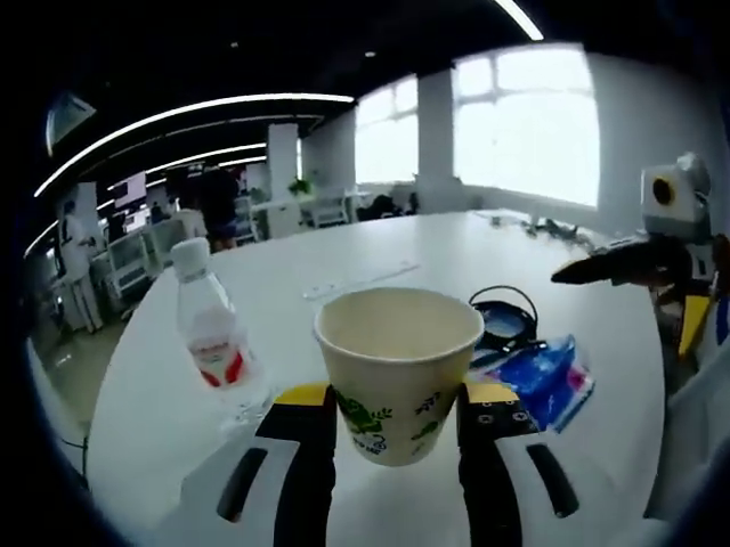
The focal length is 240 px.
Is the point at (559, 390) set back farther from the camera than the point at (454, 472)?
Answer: Yes.
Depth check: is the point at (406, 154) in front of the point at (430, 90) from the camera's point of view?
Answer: No.
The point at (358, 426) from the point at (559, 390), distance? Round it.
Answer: roughly 0.23 metres
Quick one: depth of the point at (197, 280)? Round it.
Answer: Roughly 0.13 metres from the viewpoint.
